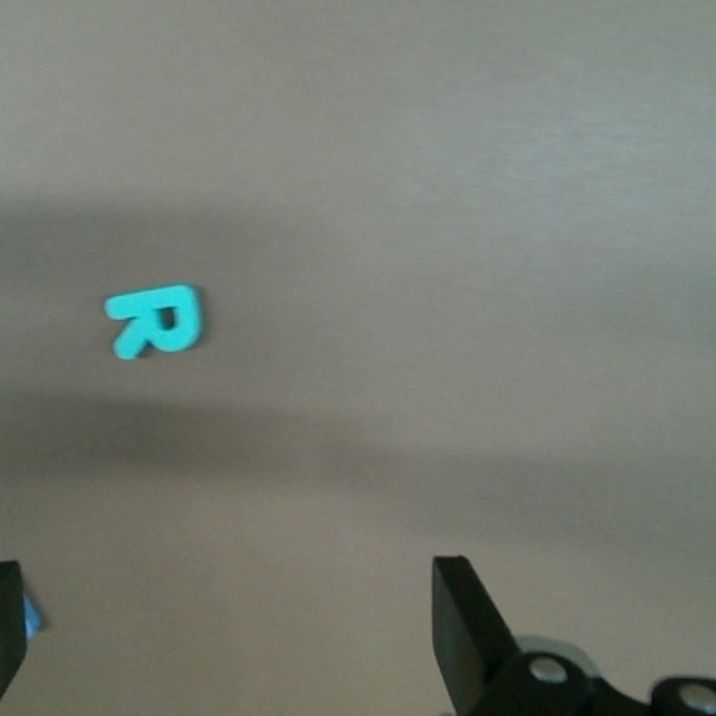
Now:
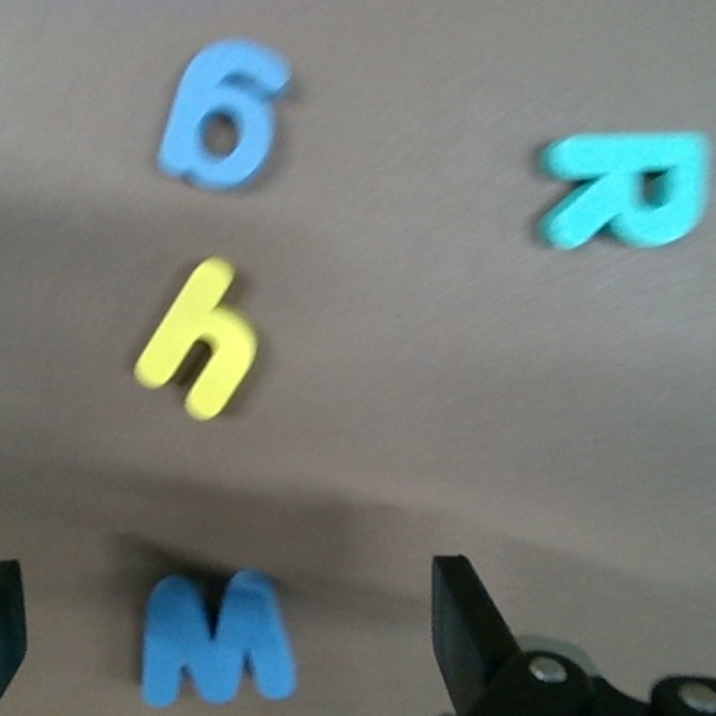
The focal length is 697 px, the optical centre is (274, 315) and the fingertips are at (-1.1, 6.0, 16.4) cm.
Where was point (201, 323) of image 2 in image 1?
out of view
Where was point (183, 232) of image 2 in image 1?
out of view
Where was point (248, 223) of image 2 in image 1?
out of view
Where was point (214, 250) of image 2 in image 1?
out of view
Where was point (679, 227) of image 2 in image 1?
[187, 338]
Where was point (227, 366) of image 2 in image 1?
out of view
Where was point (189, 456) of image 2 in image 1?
out of view
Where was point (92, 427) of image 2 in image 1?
out of view
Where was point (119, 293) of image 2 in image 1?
out of view
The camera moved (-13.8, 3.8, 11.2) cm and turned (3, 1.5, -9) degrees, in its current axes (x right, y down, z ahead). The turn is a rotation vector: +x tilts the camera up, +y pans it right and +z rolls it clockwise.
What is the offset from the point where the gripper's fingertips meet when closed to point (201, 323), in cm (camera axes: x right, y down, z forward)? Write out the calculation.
In image 1: out of view, so can't triangulate
Estimated depth ≈ 16.6 cm
Right of the camera = (x − centre x) × depth / focal length = (201 − 274) × 16.6 / 697 = -1.7 cm
Down from the camera = (y − centre y) × depth / focal length = (323 − 315) × 16.6 / 697 = 0.2 cm
From the fingertips = (right, down, depth) − fingertips = (-1.7, 0.2, 16.6) − (-1.1, 6.0, 16.4) = (-0.6, -5.8, 0.2) cm
If I closed now, would that point be between the fingertips? no
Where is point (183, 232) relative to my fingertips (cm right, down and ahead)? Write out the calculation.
In image 1: out of view, so can't triangulate
Estimated depth ≈ 17.1 cm
Right of the camera = (x − centre x) × depth / focal length = (183 − 274) × 17.1 / 697 = -2.2 cm
Down from the camera = (y − centre y) × depth / focal length = (232 − 315) × 17.1 / 697 = -2.0 cm
From the fingertips = (right, down, depth) − fingertips = (-2.2, -2.0, 17.1) − (-1.1, 6.0, 16.4) = (-1.1, -8.0, 0.7) cm
If I closed now, would that point be between the fingertips? no
